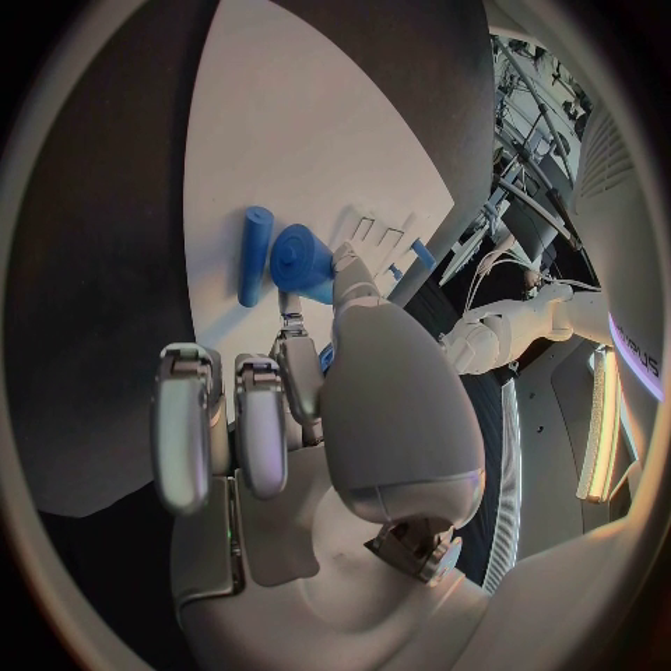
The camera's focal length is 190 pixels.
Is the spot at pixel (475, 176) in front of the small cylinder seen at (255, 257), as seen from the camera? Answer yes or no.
No.
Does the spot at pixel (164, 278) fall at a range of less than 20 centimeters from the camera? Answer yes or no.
Yes.
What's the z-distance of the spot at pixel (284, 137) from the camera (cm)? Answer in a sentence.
The distance from the camera to the spot at pixel (284, 137) is 7.0 centimeters.
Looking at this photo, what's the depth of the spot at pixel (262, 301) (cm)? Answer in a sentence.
The spot at pixel (262, 301) lies at roughly 14.4 centimeters from the camera.
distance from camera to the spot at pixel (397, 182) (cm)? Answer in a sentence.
The spot at pixel (397, 182) is at a depth of 14.5 centimeters.
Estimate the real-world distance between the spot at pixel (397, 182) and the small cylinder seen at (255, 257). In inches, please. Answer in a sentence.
The estimated distance from the small cylinder seen at (255, 257) to the spot at pixel (397, 182) is 5.5 inches.
